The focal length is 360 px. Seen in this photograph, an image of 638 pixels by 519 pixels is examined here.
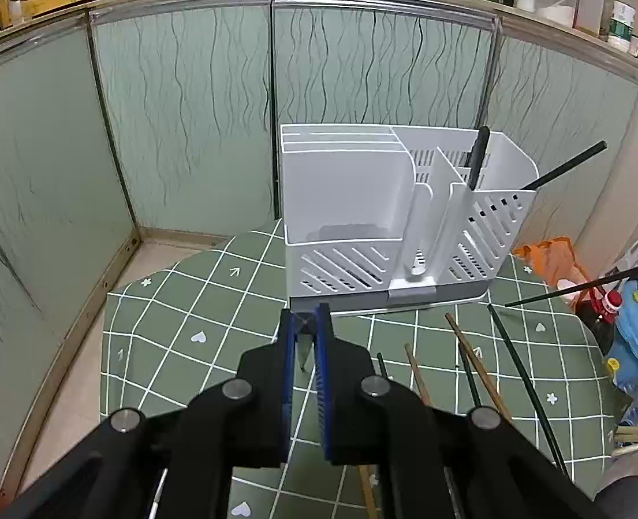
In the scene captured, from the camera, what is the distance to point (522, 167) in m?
0.308

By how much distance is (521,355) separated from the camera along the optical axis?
353 millimetres

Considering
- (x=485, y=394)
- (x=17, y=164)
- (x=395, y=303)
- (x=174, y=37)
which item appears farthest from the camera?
(x=174, y=37)

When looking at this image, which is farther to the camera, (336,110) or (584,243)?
(584,243)

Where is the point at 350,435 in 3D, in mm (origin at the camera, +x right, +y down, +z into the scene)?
(7, 39, 72)

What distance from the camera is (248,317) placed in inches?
14.86

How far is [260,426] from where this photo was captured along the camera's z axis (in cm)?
7.4

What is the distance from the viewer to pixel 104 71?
2.152 feet

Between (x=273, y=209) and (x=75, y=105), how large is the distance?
57.9cm

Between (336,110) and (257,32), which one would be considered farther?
(336,110)

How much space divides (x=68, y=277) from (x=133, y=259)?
32.1 cm

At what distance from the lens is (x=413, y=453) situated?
6.1 centimetres

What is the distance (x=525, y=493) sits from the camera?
5.1cm

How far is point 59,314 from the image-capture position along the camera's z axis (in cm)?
68.3

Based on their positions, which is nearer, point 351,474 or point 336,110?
point 351,474

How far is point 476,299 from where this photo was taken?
405 millimetres

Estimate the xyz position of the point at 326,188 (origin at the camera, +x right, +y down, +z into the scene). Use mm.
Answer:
(7, -60, 294)

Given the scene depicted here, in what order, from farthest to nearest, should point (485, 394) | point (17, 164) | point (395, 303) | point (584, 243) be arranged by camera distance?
1. point (584, 243)
2. point (17, 164)
3. point (395, 303)
4. point (485, 394)

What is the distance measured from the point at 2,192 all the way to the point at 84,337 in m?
0.485

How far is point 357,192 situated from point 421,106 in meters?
0.497

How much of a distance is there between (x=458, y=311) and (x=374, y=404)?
1.166 feet

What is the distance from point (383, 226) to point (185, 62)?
24.34 inches

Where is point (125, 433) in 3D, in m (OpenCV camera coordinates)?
(-0.040, 0.038, 0.061)
